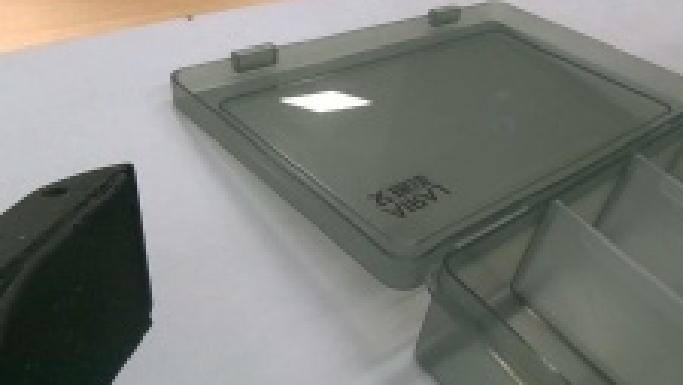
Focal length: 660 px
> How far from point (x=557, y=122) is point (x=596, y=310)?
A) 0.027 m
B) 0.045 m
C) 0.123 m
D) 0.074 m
C
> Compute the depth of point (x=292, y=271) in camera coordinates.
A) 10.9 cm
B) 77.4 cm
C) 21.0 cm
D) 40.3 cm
C
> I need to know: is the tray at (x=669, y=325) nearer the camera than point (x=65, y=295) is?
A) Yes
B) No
B
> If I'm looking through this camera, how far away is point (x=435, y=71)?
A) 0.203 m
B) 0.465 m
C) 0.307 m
C
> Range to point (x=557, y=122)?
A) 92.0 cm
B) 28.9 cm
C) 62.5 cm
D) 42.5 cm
B
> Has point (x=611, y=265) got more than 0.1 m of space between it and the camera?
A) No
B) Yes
B
